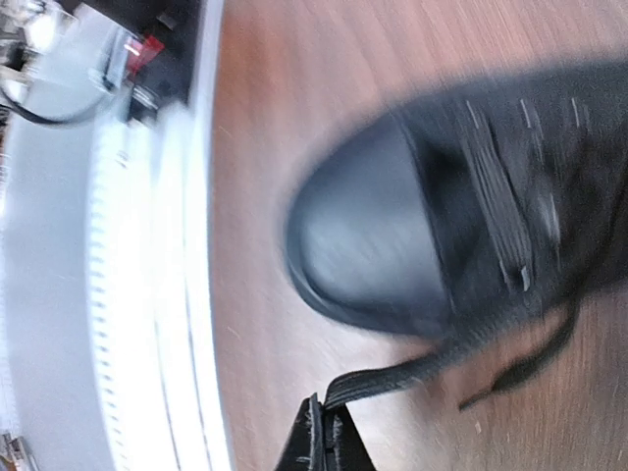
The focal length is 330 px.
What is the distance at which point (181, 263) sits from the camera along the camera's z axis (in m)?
0.179

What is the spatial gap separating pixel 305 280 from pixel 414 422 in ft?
0.269

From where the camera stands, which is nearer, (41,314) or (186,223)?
(186,223)

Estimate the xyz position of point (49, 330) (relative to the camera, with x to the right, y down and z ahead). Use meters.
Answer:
(-0.265, 0.095, 0.244)

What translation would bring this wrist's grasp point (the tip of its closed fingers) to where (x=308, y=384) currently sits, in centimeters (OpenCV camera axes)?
(-0.6, 1.4, 4.9)

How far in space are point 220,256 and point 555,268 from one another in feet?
0.488

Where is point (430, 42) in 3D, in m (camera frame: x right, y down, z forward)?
(0.053, -0.090, 0.134)

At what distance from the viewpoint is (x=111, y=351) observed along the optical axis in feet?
0.644

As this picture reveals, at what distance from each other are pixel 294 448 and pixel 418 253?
5.7cm

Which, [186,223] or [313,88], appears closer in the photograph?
[313,88]

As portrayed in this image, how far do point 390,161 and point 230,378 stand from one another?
0.134 metres

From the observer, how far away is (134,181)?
0.203 meters

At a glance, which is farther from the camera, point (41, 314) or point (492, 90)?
point (41, 314)

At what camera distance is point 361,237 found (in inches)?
3.55

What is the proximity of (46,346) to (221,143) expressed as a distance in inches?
11.28

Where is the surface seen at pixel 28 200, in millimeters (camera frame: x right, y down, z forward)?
(-356, -40, 299)

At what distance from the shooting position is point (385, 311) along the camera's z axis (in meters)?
0.090

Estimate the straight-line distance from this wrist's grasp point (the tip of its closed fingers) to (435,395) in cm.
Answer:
5.4

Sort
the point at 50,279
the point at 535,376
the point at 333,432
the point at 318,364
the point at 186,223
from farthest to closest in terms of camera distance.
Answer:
1. the point at 50,279
2. the point at 186,223
3. the point at 318,364
4. the point at 535,376
5. the point at 333,432

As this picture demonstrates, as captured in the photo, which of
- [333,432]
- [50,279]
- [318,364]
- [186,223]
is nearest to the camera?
[333,432]

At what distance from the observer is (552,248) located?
70 millimetres

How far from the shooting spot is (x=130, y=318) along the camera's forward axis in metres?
0.191

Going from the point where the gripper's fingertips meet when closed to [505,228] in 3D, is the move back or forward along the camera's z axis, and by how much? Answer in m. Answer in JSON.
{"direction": "back", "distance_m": 0.018}

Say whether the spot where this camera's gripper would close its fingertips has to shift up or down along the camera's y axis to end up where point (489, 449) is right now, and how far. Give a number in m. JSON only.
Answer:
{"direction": "down", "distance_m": 0.035}

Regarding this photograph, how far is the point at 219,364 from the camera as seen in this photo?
0.162 metres

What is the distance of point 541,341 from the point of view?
10.4cm

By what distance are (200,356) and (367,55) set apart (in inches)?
7.08
